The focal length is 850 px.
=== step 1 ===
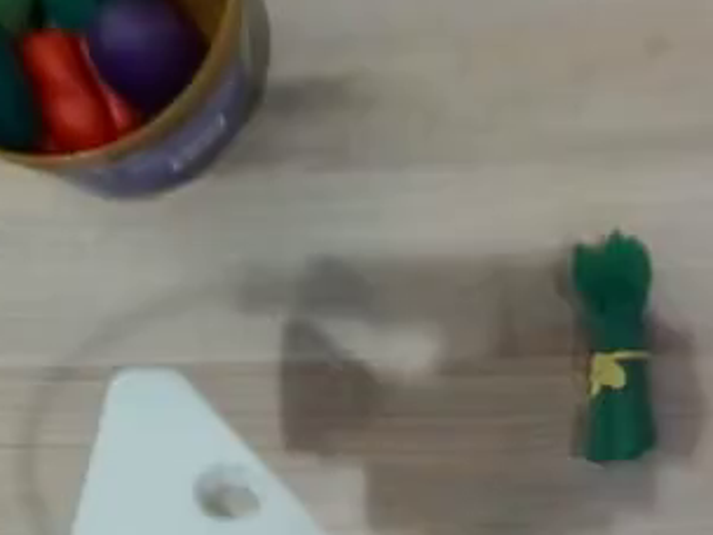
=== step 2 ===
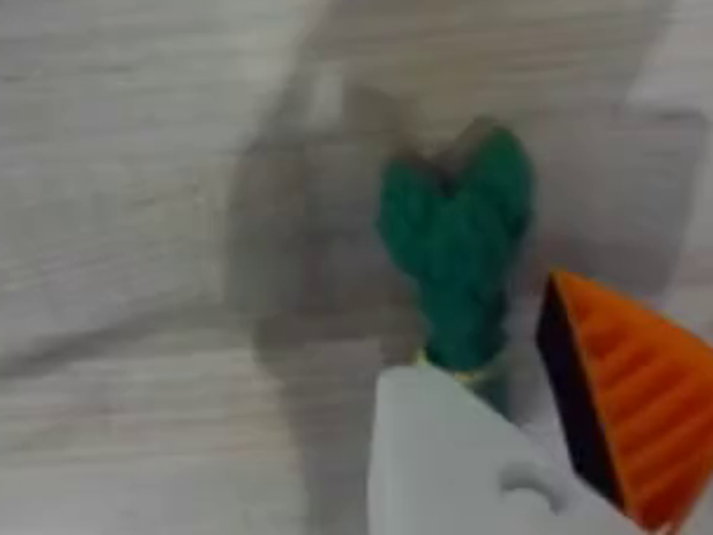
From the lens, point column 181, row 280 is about 0.203 metres away.
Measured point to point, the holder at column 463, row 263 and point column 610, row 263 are 0.041 metres apart.
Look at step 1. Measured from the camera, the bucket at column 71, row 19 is 0.395 metres away.
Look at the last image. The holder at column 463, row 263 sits 0.205 metres from the camera.
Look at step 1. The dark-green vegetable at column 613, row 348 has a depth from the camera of 0.390 metres.
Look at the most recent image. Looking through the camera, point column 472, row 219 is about 0.190 metres away.
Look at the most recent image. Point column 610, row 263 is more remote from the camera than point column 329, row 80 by 0.033 metres.
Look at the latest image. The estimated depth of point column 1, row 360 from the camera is 0.207 metres.
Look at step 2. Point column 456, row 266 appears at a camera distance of 0.208 metres.
